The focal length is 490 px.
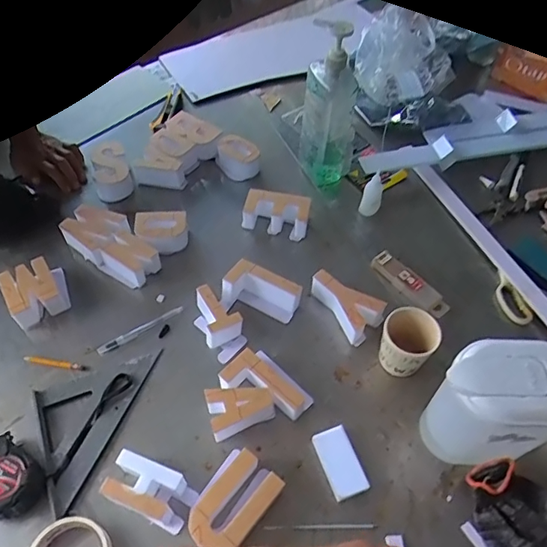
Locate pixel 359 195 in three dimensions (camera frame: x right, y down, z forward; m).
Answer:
(0.166, -0.151, 0.955)

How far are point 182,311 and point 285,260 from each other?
0.23 metres

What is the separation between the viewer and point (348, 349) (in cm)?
75.4

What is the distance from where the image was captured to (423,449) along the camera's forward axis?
65.9 centimetres

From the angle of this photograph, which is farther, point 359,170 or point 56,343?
point 359,170

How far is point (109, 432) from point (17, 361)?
19.1 centimetres

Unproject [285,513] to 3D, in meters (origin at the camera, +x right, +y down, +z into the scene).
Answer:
(0.014, 0.296, 0.609)

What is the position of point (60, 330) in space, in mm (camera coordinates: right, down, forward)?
(-337, 91, 780)

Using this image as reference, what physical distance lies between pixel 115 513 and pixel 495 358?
486mm

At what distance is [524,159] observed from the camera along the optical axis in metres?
1.11

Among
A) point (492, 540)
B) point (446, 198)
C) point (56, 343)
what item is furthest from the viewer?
point (446, 198)

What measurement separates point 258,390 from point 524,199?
0.69 meters

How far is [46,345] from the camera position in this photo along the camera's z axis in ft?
2.50

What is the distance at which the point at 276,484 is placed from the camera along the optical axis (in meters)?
0.59

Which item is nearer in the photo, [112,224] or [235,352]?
[235,352]

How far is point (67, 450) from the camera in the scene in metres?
0.64

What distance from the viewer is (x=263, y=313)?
0.79 meters

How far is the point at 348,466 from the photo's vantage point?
628 millimetres

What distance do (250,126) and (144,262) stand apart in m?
0.50

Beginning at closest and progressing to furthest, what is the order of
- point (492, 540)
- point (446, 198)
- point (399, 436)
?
point (492, 540), point (399, 436), point (446, 198)

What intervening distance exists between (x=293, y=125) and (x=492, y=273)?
513mm

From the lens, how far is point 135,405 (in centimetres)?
69.2

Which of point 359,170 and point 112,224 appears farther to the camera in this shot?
point 359,170
